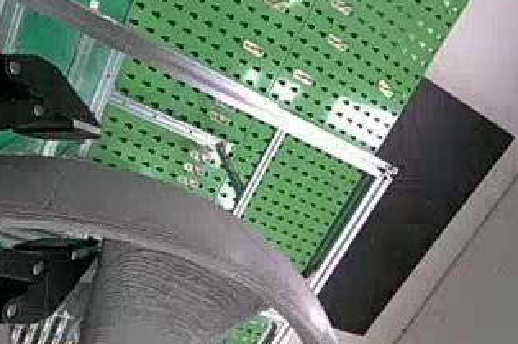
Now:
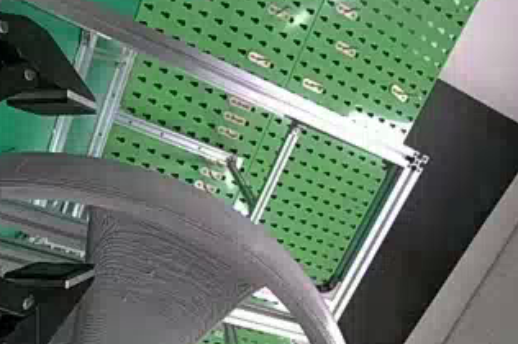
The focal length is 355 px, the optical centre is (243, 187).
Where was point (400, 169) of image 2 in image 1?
[373, 178]
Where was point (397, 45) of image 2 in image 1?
[387, 42]
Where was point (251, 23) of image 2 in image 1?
[247, 12]
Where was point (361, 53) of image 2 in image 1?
[352, 48]
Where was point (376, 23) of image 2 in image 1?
[368, 20]
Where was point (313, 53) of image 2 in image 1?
[306, 45]
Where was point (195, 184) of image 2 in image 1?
[185, 166]
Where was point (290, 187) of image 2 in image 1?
[276, 174]
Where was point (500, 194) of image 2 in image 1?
[472, 189]
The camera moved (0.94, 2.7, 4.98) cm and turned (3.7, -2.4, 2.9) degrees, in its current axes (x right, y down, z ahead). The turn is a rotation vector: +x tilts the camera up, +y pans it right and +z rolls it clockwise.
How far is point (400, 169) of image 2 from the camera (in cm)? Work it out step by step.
Same point in image 1: (373, 178)
Lens distortion: small
With the camera's turn undone = (373, 178) rotated by (-3.7, 2.4, -2.9) degrees = (390, 194)
Shift in y = 194 − 169 = 25 px
Pixels from centre = 194 − 187 = 7 px
Depth = (focal length × move down − pixels from centre × move ahead) ÷ shift = (355 × 2.7 − 7 × 4.98) ÷ 25 = (958.5 − 34.86) ÷ 25 = 923.64 ÷ 25 = 36.9 cm
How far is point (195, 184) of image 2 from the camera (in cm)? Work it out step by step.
Same point in image 1: (185, 166)
Lens distortion: small
With the camera's turn undone = (185, 166) rotated by (-3.7, 2.4, -2.9) degrees = (200, 192)
Shift in y = 192 − 184 = 8 px, too small to triangulate
Depth ≈ 120.0 cm
